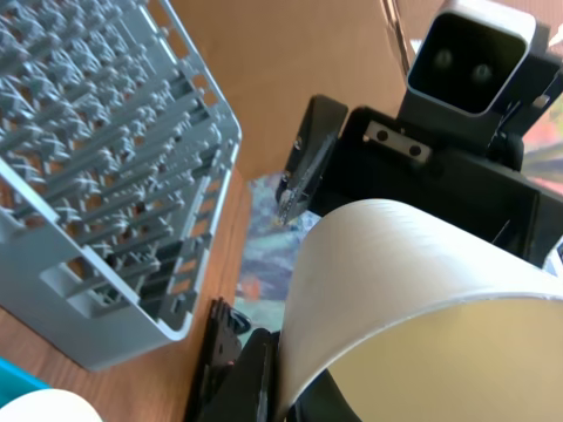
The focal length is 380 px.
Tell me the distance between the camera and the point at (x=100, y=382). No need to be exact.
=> About 38 centimetres.
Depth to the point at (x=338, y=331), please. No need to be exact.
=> About 7 centimetres.
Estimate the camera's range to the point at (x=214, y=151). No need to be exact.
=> About 70 centimetres.
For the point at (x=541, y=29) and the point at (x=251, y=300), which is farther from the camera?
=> The point at (x=251, y=300).
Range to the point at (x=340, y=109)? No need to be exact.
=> About 19 centimetres.
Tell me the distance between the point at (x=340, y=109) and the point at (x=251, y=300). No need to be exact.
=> About 97 centimetres.
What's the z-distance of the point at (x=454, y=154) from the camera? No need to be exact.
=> About 19 centimetres.
